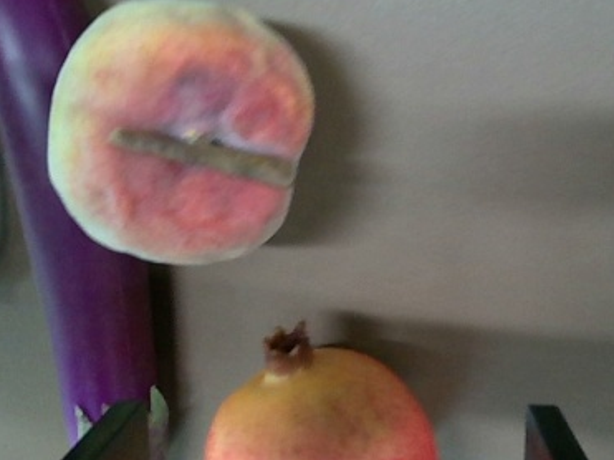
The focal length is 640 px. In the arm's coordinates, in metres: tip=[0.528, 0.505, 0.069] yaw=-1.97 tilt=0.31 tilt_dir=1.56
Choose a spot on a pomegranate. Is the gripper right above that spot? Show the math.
Pomegranate: pixel (320, 449)
Spot straight below the gripper: (410, 305)
Error right in the image: about -0.012 m
Error up in the image: about -0.020 m
Image right, in the arm's axes = (cos(yaw), sin(yaw)) = (cos(-1.97), sin(-1.97)) = (-0.389, -0.921)
Image up, in the arm's axes = (-sin(yaw), cos(yaw)) = (0.921, -0.389)
Move = error right * image right + error up * image up = -0.012 * (-0.389, -0.921) + (-0.020) * (0.921, -0.389) = (-0.014, 0.019) m
Goal = tip + move = (0.528, 0.505) + (-0.014, 0.019) = (0.514, 0.524) m
Distance to move = sqrt((-0.014)^2 + 0.019^2) = 0.024 m
Lined up (within 0.02 m)? 0.024 >= 0.02, so no
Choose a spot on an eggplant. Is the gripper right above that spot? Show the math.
Eggplant: pixel (25, 14)
Spot straight below the gripper: (410, 305)
Error right in the image: about -0.123 m
Error up in the image: about 0.104 m
Image right, in the arm's axes = (cos(yaw), sin(yaw)) = (cos(-1.97), sin(-1.97)) = (-0.389, -0.921)
Image up, in the arm's axes = (-sin(yaw), cos(yaw)) = (0.921, -0.389)
Move = error right * image right + error up * image up = -0.123 * (-0.389, -0.921) + 0.104 * (0.921, -0.389) = (0.144, 0.073) m
Goal = tip + move = (0.528, 0.505) + (0.144, 0.073) = (0.672, 0.578) m
Distance to move = sqrt(0.144^2 + 0.073^2) = 0.161 m
Lined up (within 0.02 m)? 0.161 >= 0.02, so no
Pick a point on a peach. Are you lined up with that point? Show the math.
Peach: pixel (184, 108)
Spot straight below the gripper: (410, 305)
Error right in the image: about -0.046 m
Error up in the image: about 0.078 m
Image right, in the arm's axes = (cos(yaw), sin(yaw)) = (cos(-1.97), sin(-1.97)) = (-0.389, -0.921)
Image up, in the arm's axes = (-sin(yaw), cos(yaw)) = (0.921, -0.389)
Move = error right * image right + error up * image up = -0.046 * (-0.389, -0.921) + 0.078 * (0.921, -0.389) = (0.090, 0.012) m
Goal = tip + move = (0.528, 0.505) + (0.090, 0.012) = (0.618, 0.517) m
Distance to move = sqrt(0.090^2 + 0.012^2) = 0.091 m
Lined up (within 0.02 m)? 0.091 >= 0.02, so no
